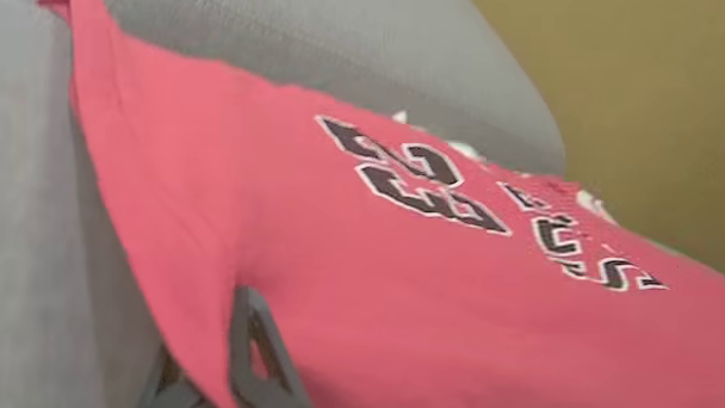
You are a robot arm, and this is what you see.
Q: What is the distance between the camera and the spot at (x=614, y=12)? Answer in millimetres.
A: roughly 812 mm
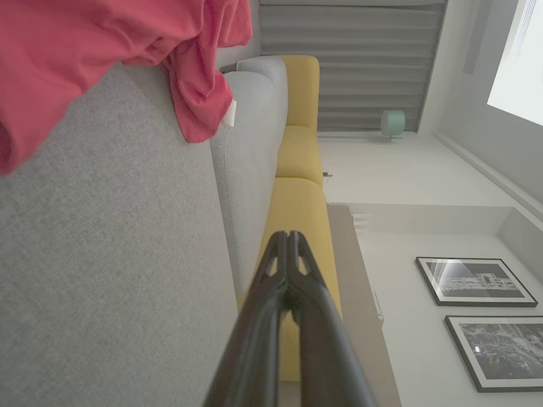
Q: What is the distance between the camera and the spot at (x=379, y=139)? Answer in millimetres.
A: roughly 3506 mm
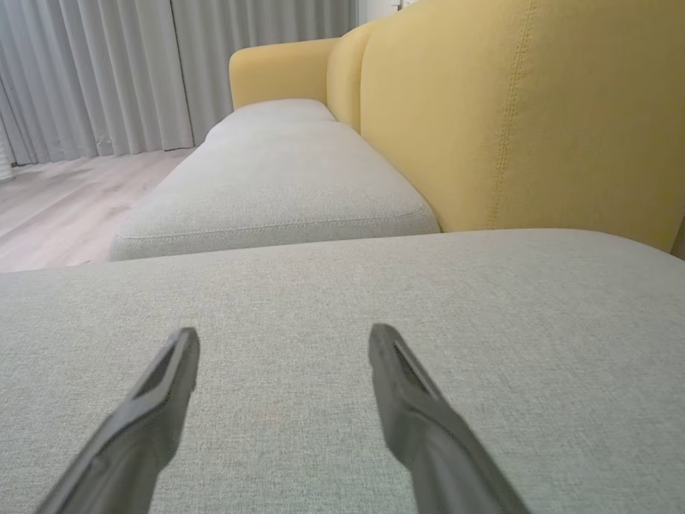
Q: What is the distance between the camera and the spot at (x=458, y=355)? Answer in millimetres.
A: roughly 279 mm
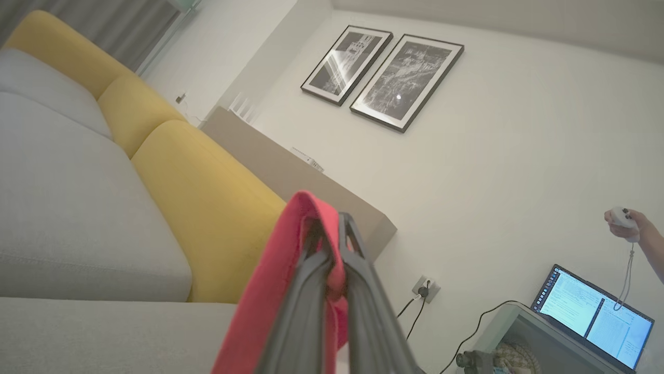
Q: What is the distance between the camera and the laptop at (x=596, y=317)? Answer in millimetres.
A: roughly 807 mm
